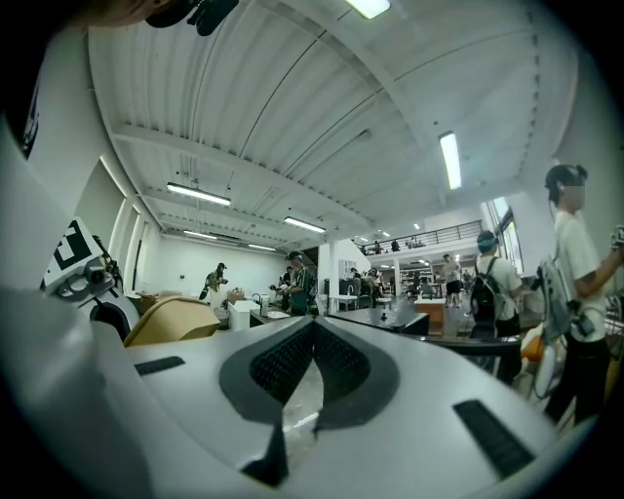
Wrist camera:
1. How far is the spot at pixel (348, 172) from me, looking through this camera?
The spot at pixel (348, 172) sits 2.2m from the camera.
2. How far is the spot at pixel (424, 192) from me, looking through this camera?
The spot at pixel (424, 192) sits 2.4m from the camera.
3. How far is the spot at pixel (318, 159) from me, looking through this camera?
The spot at pixel (318, 159) sits 1.9m from the camera.
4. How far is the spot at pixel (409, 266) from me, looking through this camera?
The spot at pixel (409, 266) sits 5.2m from the camera.
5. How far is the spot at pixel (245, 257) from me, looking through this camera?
The spot at pixel (245, 257) sits 5.4m from the camera.
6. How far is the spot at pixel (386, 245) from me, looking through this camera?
The spot at pixel (386, 245) sits 5.2m from the camera.
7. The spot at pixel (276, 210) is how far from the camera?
The spot at pixel (276, 210) is at a depth of 3.5m.
